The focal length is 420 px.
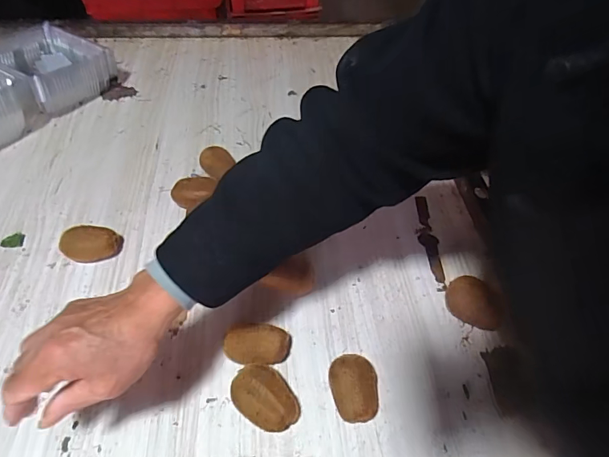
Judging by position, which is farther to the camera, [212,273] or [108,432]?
[108,432]

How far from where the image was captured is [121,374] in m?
0.329

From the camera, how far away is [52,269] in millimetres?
549

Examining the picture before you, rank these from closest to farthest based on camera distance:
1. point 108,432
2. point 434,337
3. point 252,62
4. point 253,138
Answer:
point 108,432
point 434,337
point 253,138
point 252,62

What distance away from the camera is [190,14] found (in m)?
1.685

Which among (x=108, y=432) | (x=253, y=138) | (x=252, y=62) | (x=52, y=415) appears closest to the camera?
(x=52, y=415)

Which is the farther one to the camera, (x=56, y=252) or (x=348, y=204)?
(x=56, y=252)

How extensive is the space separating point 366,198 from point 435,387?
253 millimetres

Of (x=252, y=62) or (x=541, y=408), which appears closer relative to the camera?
(x=541, y=408)

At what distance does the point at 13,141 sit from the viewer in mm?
689

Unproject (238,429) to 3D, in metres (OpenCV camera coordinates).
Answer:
(-0.070, 0.212, 0.442)

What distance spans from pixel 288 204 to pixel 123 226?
0.356m

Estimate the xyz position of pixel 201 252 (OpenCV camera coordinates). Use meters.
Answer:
(-0.085, 0.020, 0.345)

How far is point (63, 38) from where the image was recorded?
0.788 meters

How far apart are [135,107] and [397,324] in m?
0.597

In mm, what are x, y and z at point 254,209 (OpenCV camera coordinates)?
(-41, -15, 346)

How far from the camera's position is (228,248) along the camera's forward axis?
13.68 inches

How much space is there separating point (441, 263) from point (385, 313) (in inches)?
4.83

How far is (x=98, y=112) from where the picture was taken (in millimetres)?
751

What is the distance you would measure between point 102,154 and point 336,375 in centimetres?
52.0

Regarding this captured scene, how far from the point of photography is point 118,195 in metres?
0.639

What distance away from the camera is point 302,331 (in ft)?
1.695

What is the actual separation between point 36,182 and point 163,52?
0.394m
